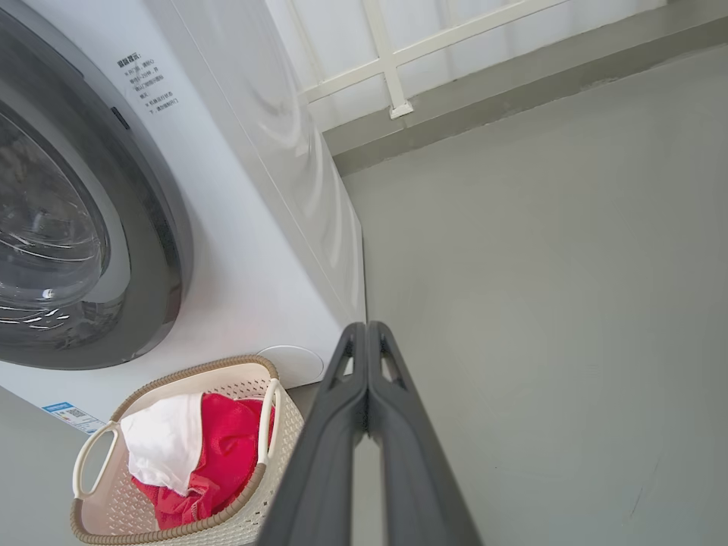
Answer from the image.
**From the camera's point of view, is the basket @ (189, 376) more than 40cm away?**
Yes.

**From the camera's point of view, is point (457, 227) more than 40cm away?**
Yes.

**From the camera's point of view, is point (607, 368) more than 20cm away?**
Yes.

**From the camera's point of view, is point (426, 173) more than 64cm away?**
Yes.

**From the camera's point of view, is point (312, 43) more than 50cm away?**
Yes.

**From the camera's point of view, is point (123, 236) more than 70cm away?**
No.

